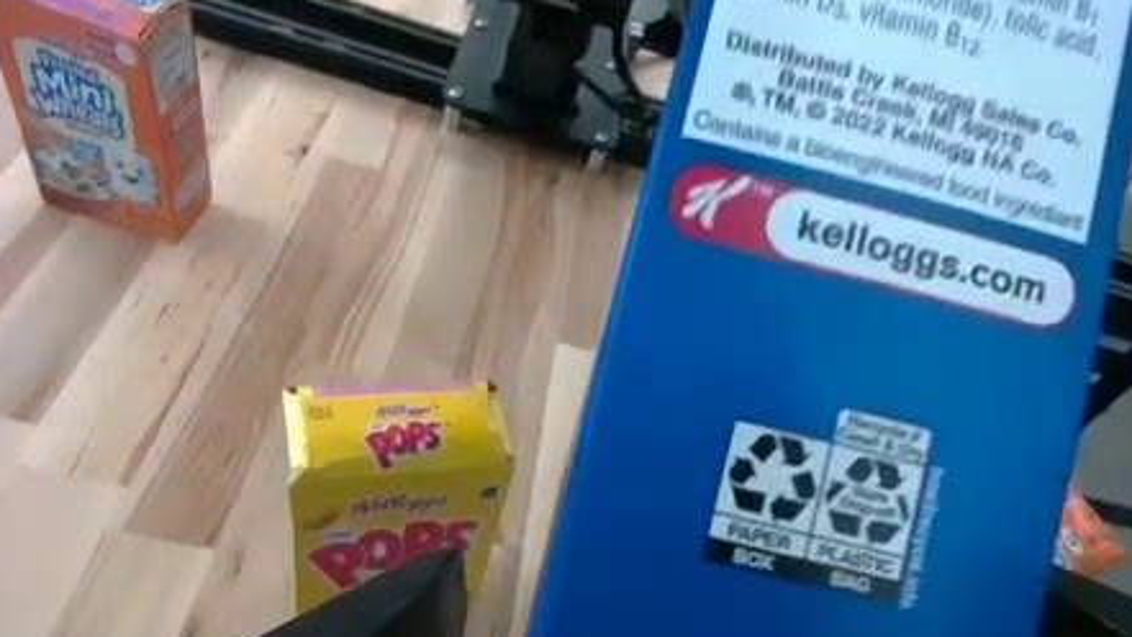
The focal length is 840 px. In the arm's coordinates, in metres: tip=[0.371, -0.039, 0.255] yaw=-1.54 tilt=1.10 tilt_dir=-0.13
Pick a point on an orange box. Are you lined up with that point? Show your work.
Orange box: at (91, 29)
Going straight down, the gripper lands at: (734, 588)
Gap right in the image ≈ -0.232 m
Gap up in the image ≈ 0.317 m
Image right, in the arm's axes = (cos(yaw), sin(yaw)) = (cos(-1.54), sin(-1.54)) = (0.031, -1.000)
Image up, in the arm's axes = (-sin(yaw), cos(yaw)) = (1.000, 0.031)
Move = gap right · image right + gap up · image up = -0.232 · (0.031, -1.000) + 0.317 · (1.000, 0.031) = (0.310, 0.242) m
New position = tip + move = (0.371, -0.039) + (0.310, 0.242) = (0.681, 0.203) m
Distance to move = √(0.310² + 0.242²) = 0.393 m
Lined up (within 0.02 m)? 0.393 ≥ 0.02, so no
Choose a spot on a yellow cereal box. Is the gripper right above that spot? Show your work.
Yellow cereal box: at (399, 453)
Going straight down, the gripper lands at: (734, 588)
Gap right in the image ≈ -0.058 m
Gap up in the image ≈ 0.119 m
Image right, in the arm's axes = (cos(yaw), sin(yaw)) = (cos(-1.54), sin(-1.54)) = (0.031, -1.000)
Image up, in the arm's axes = (-sin(yaw), cos(yaw)) = (1.000, 0.031)
Move = gap right · image right + gap up · image up = -0.058 · (0.031, -1.000) + 0.119 · (1.000, 0.031) = (0.117, 0.062) m
New position = tip + move = (0.371, -0.039) + (0.117, 0.062) = (0.488, 0.023) m
Distance to move = √(0.117² + 0.062²) = 0.132 m
Lined up (within 0.02 m)? 0.132 ≥ 0.02, so no
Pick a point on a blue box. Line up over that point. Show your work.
Blue box: at (786, 617)
Going straight down, the gripper lands at: (734, 588)
Gap right in the image ≈ -0.008 m (measured in the arm's xy plane; from this camera angle, the point appears right of the landing spot)
Gap up in the image ≈ -0.023 m
Image right, in the arm's axes = (cos(yaw), sin(yaw)) = (cos(-1.54), sin(-1.54)) = (0.031, -1.000)
Image up, in the arm's axes = (-sin(yaw), cos(yaw)) = (1.000, 0.031)
Move = gap right · image right + gap up · image up = -0.008 · (0.031, -1.000) + (-0.023) · (1.000, 0.031) = (-0.023, 0.007) m
New position = tip + move = (0.371, -0.039) + (-0.023, 0.007) = (0.348, -0.032) m
Distance to move = √((-0.023)² + 0.007²) = 0.024 m
Lined up already (within 0.02 m)? 0.024 ≥ 0.02, so no
